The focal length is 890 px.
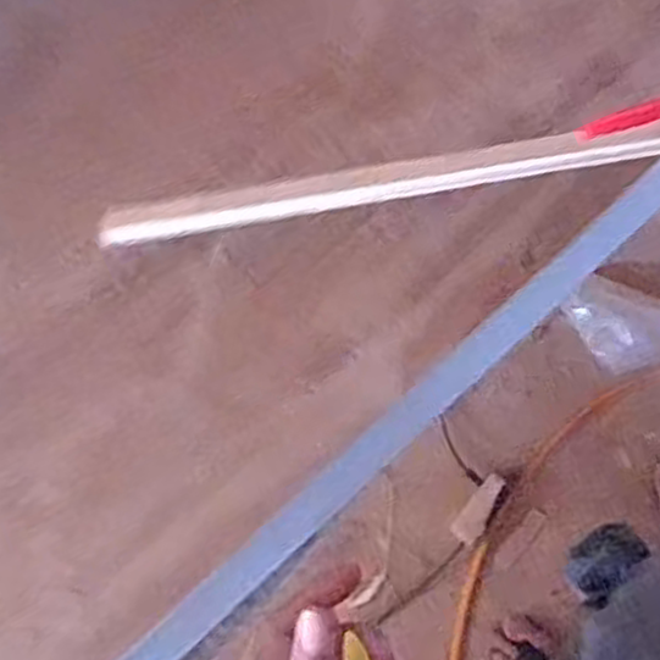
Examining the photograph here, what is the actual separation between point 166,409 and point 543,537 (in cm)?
106.8

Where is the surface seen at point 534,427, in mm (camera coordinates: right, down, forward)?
(338, 159, 1448)

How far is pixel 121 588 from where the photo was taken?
46.1 centimetres

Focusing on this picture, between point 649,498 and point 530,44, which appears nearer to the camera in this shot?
point 530,44

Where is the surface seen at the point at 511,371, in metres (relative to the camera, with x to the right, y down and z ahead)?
(0.302, 0.068, 1.455)

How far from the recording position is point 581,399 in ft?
4.640

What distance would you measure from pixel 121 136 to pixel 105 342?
0.113 m

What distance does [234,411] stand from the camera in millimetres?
464

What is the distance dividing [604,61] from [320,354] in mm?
222

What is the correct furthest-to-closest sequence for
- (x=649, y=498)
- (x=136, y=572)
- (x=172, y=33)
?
(x=649, y=498), (x=172, y=33), (x=136, y=572)

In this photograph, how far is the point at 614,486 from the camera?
4.512 feet

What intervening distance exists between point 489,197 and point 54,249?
231 millimetres

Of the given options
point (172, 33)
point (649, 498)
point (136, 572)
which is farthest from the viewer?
point (649, 498)

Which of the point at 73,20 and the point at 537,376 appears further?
the point at 537,376

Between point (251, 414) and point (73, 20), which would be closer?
point (251, 414)

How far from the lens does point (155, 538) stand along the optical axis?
46.1 centimetres

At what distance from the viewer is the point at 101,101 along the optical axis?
0.506 metres

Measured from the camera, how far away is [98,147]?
0.502 m

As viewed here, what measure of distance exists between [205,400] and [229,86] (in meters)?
0.173

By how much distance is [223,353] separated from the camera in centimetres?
47.1

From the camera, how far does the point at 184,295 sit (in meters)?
0.480

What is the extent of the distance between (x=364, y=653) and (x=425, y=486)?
0.972m

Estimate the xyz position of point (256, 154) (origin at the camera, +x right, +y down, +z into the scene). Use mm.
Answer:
(-39, -97, 488)
